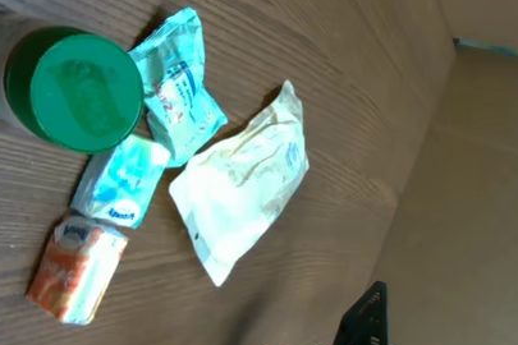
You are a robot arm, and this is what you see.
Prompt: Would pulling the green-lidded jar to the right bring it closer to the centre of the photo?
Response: yes

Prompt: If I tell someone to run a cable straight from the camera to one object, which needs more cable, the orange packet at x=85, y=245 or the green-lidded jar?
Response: the orange packet

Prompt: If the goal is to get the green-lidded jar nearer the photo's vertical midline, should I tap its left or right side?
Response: left

